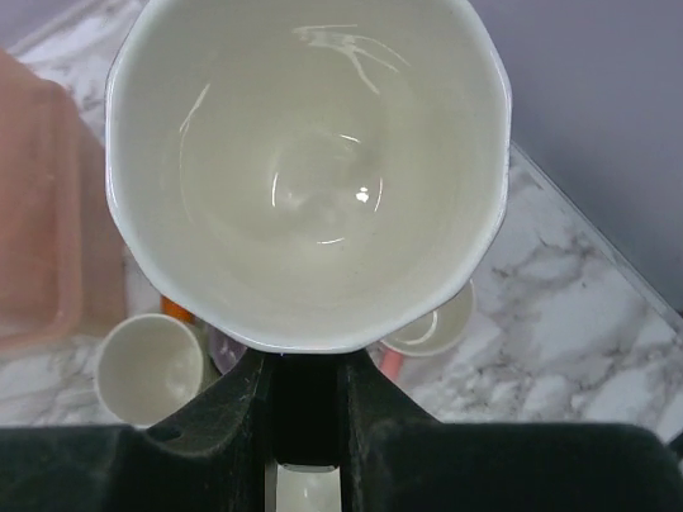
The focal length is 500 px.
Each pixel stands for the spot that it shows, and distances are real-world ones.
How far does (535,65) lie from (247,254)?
408 mm

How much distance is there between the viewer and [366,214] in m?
0.129

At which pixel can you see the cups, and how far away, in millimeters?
[152,370], 381 millimeters

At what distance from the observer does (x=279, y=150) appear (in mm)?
127

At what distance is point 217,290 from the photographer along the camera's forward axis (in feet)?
0.364

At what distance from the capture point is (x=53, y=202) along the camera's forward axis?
14.46 inches

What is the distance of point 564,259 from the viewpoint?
45.5 centimetres

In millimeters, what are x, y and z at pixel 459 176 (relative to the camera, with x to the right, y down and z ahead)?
(26, -18, 111)

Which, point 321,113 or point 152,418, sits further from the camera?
point 152,418

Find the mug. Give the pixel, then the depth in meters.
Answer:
(308, 157), 0.128 meters

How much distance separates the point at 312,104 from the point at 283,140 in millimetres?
11

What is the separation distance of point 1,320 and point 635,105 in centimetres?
47.3

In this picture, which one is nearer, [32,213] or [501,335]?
[32,213]

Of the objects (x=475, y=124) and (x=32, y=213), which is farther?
(x=32, y=213)

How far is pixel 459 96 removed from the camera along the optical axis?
0.350 ft

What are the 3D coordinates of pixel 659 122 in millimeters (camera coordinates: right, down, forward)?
(233, -98, 366)

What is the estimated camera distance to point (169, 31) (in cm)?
9.9

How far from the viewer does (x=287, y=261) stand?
0.411ft

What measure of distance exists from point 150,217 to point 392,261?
0.184 feet
